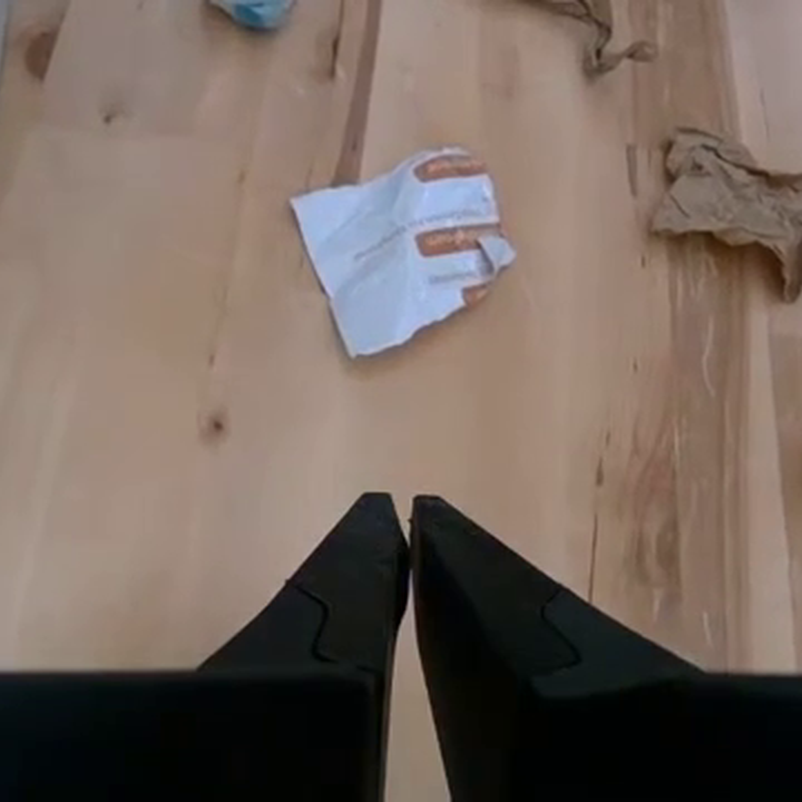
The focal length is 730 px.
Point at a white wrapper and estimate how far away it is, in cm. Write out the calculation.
Location: (404, 248)
Edge pixels: (320, 281), (500, 217)
Span in pixels = sqrt((500 - 320)^2 + (281 - 217)^2) = 191 px
Physical span ≈ 7.6 cm
Depth = focal length * physical span / span in pixels = 730 * 7.6 / 191 = 29.0 cm
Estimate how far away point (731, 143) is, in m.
0.320
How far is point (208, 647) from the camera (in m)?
0.229
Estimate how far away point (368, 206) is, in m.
0.284
